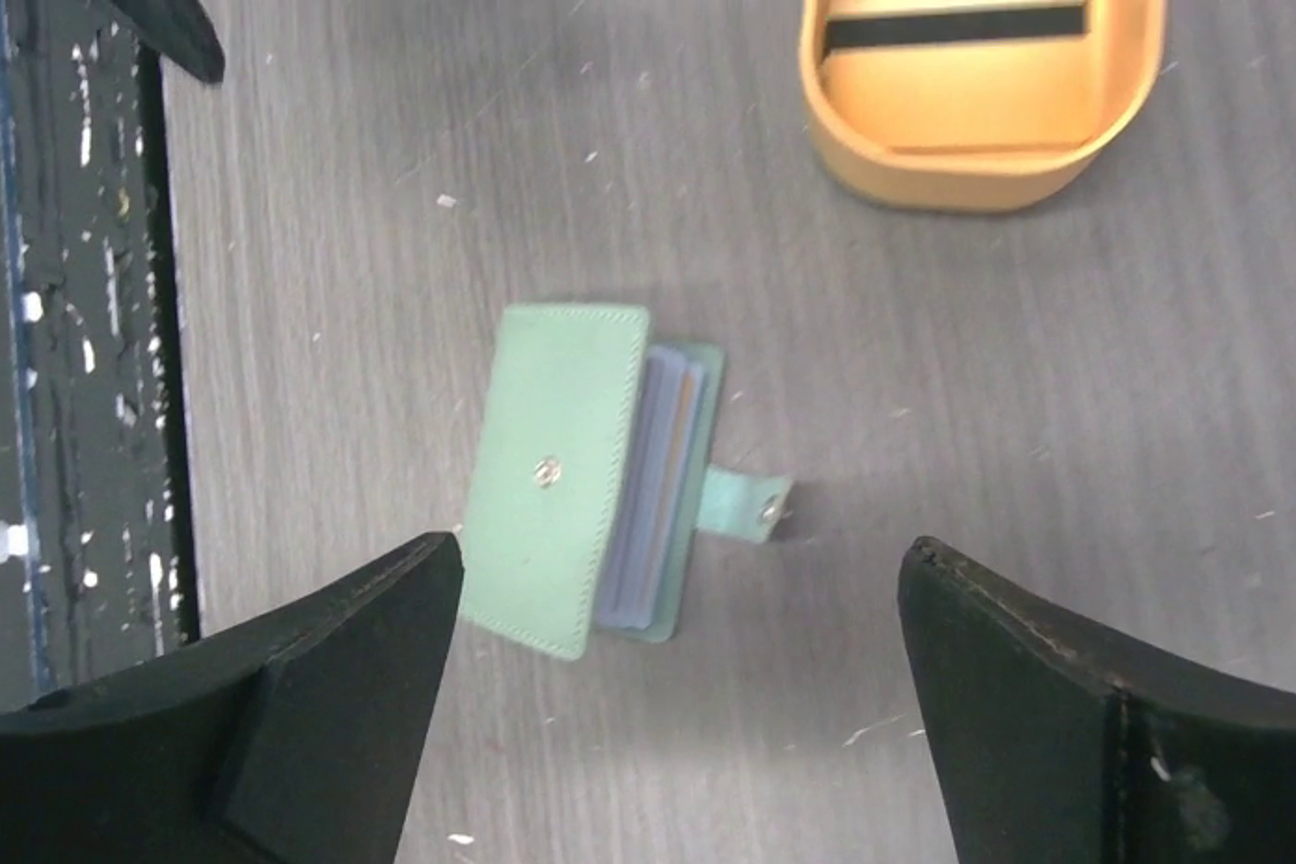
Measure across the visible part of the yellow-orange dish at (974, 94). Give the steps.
Actual size ≈ 9.5 cm
Opposite edges: (809, 106), (1140, 106)
Size in the image = 1140 − 809 = 331 px
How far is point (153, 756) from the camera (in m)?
0.07
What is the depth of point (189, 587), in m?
0.31
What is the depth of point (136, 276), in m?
0.32
